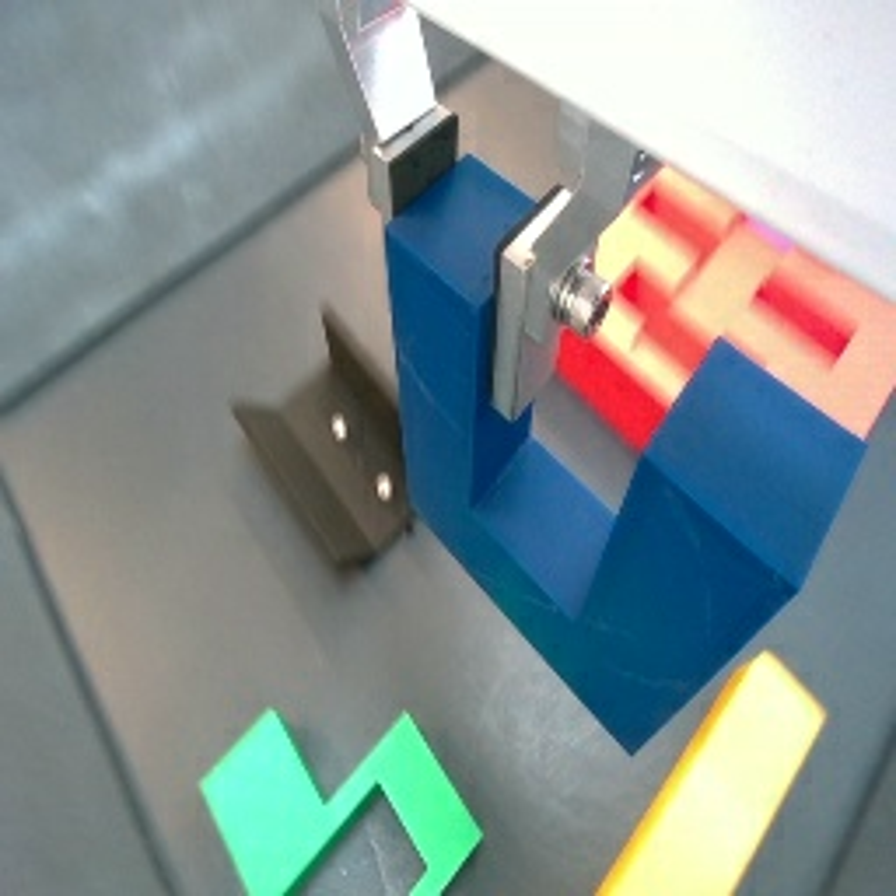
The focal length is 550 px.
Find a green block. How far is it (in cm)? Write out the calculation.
Position in the image: (264, 799)
Edge pixels: (208, 803), (460, 803)
Span in the image = 460 - 208 = 252 px
Actual span ~ 13.0 cm
Distance from the camera = focal length * actual span / span in the image = 550 * 13.0 / 252 = 28.4 cm
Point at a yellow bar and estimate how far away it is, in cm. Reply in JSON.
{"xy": [712, 817], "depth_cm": 26.8}
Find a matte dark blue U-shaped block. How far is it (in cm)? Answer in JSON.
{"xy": [722, 519], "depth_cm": 9.3}
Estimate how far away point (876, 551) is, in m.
0.363
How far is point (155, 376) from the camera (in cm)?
42.9
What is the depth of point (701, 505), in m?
0.094
